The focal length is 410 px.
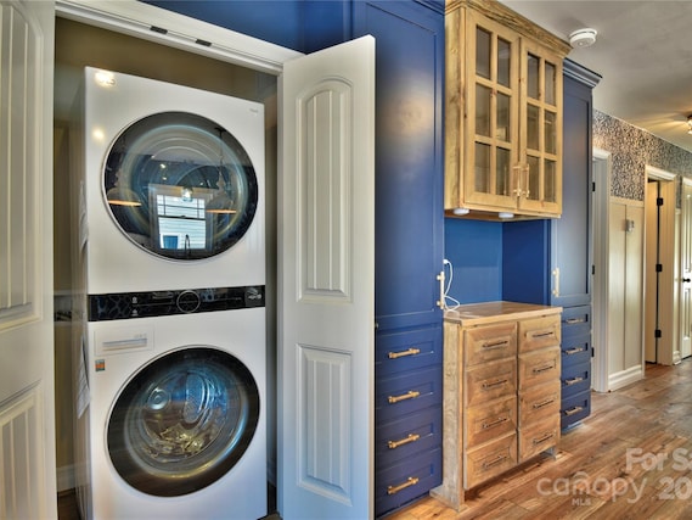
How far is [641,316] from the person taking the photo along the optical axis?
13.1 ft

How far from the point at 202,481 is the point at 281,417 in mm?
387

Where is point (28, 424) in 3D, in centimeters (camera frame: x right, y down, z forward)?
(-83, 43, 111)

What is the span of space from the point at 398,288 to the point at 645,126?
12.5ft

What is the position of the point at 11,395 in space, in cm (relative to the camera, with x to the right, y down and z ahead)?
(-80, 32, 102)

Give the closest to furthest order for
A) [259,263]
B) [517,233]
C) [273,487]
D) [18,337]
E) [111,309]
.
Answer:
1. [18,337]
2. [111,309]
3. [259,263]
4. [273,487]
5. [517,233]

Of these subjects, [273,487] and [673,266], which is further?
[673,266]

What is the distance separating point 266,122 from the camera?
210 centimetres

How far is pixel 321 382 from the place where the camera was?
5.45 ft

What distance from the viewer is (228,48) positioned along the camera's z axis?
5.44 ft

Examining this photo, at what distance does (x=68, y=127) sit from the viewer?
1791 millimetres

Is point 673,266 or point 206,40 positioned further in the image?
point 673,266

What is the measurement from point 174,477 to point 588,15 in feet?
9.74

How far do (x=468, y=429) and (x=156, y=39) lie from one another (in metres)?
2.10

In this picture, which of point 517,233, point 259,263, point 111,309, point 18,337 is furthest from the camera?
point 517,233

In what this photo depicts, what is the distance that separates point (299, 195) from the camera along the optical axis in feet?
5.58

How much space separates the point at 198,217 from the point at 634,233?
4.09 m

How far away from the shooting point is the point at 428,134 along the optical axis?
1891 mm

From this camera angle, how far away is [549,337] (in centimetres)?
230

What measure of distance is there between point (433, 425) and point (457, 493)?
1.08ft

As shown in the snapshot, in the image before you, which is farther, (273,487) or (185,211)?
(273,487)

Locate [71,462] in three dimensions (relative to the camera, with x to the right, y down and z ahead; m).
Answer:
(-1.25, 0.92, 1.92)

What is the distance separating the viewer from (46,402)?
1.23 m
